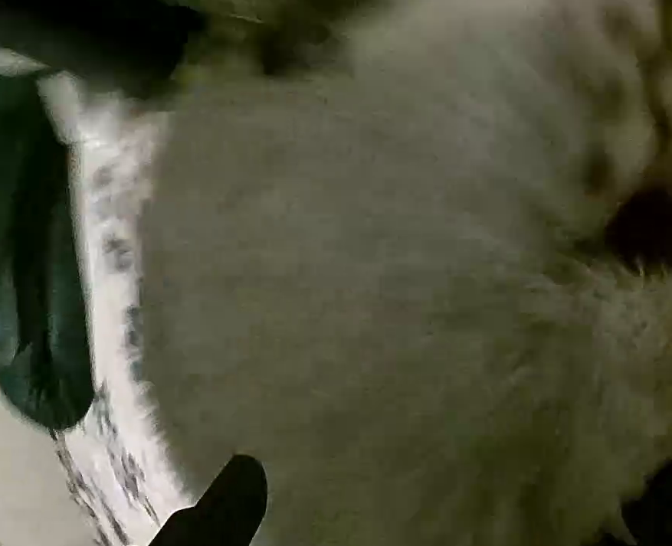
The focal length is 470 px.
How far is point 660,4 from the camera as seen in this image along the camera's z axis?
0.088 meters

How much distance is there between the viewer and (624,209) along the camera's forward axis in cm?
10.8

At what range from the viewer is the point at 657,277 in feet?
0.337

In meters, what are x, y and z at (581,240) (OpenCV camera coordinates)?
(0.068, -0.010, 0.118)

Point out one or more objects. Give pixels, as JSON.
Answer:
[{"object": "grey pants", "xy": [385, 308]}]

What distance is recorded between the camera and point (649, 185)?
0.333 feet

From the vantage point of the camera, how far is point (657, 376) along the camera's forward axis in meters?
0.104

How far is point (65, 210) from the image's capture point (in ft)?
1.753

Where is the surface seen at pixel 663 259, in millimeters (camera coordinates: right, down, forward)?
(84, -6, 101)

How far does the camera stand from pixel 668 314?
0.101 meters

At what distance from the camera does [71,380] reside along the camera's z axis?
604 mm
